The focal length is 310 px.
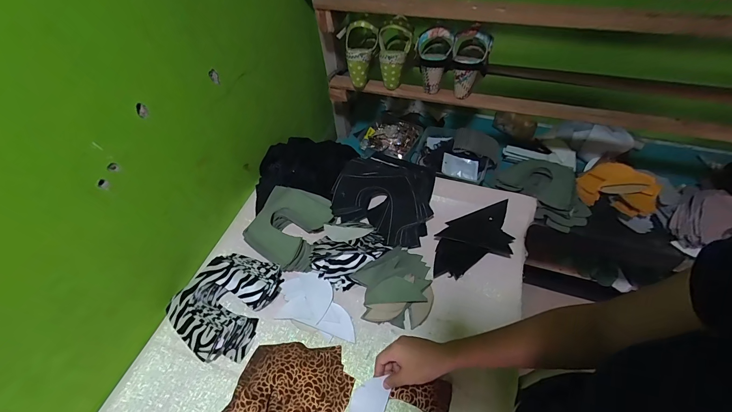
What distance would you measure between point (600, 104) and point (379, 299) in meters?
0.813

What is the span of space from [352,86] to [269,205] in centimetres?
38.5

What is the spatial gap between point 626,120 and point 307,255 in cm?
73.3

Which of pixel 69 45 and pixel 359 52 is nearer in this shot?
pixel 69 45

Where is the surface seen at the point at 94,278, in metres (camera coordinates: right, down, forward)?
(-0.392, 0.104, 0.453)

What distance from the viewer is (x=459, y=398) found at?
0.479m

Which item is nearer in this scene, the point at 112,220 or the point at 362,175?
the point at 112,220

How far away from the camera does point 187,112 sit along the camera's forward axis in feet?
1.733

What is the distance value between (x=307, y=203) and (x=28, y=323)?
43.4 centimetres

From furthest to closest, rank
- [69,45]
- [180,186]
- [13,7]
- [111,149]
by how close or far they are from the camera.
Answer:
[180,186], [111,149], [69,45], [13,7]

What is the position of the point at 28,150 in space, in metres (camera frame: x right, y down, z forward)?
(-0.378, -0.062, 0.350)

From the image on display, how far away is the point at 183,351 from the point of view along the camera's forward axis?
20.94 inches

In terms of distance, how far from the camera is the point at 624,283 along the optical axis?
1.050 metres

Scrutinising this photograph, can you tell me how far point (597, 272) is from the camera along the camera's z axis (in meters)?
1.072

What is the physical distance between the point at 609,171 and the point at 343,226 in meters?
0.737

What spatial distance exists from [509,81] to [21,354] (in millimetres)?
1075

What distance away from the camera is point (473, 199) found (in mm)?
691

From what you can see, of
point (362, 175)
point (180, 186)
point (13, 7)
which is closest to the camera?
point (13, 7)

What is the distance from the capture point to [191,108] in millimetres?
536

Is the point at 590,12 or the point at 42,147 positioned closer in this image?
the point at 42,147

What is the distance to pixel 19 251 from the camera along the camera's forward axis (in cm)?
35.5

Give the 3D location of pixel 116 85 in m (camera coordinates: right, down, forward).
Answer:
(-0.330, -0.158, 0.413)

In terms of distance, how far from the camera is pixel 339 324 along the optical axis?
21.71 inches
